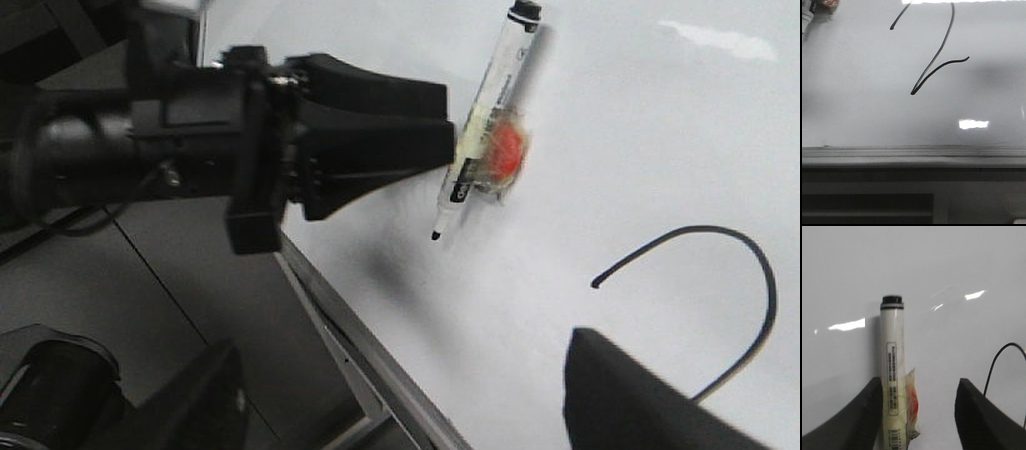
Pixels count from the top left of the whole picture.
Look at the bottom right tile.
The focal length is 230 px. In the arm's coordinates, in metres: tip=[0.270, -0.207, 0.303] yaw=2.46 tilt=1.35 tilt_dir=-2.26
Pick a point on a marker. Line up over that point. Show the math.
Marker: at (892, 357)
Where the gripper would land: (913, 443)
Error right in the image ≈ -0.015 m
Error up in the image ≈ 0.024 m
Image right, in the arm's axes = (cos(yaw), sin(yaw)) = (cos(2.46), sin(2.46)) = (-0.777, 0.630)
Image up, in the arm's axes = (-sin(yaw), cos(yaw)) = (-0.630, -0.777)
Move = error right × image right + error up × image up = -0.015 × (-0.777, 0.630) + 0.024 × (-0.630, -0.777) = (-0.003, -0.028) m
Target = tip + move = (0.270, -0.207) + (-0.003, -0.028) = (0.267, -0.235) m
Length of the move = √((-0.003)² + (-0.028)²) = 0.028 m
Lined up before moving (within 0.02 m)? 0.028 ≥ 0.02, so no
